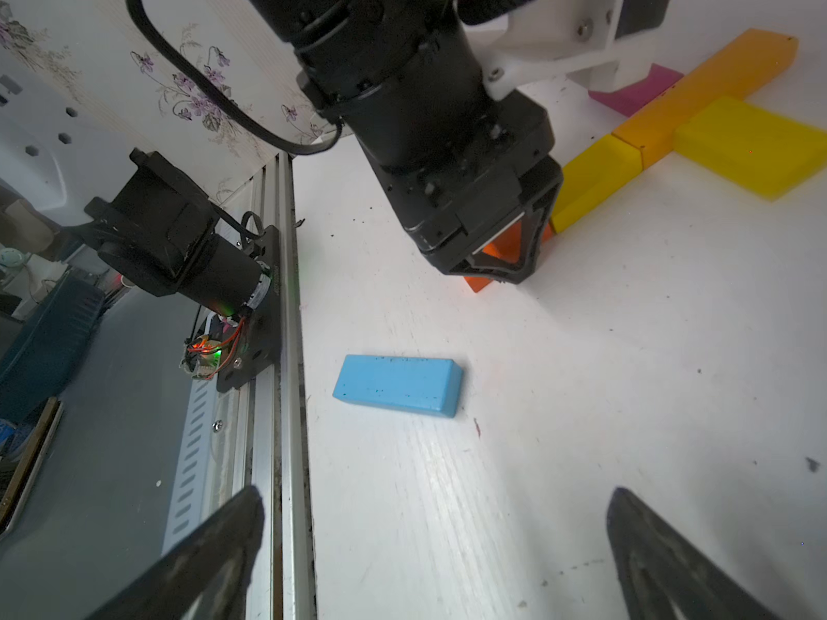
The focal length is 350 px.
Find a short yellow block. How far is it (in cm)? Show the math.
Location: (756, 147)
Edges: (740, 185), (766, 111)
Size in pixels = √((766 − 740)² + (185 − 111)²) = 78 px
Physical size ≈ 3.8 cm
Distance = focal length × physical size ÷ size in pixels = 350 × 3.8 ÷ 78 = 17.1 cm
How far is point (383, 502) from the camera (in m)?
0.19
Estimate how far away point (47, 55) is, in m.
0.43
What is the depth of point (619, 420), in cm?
15.5
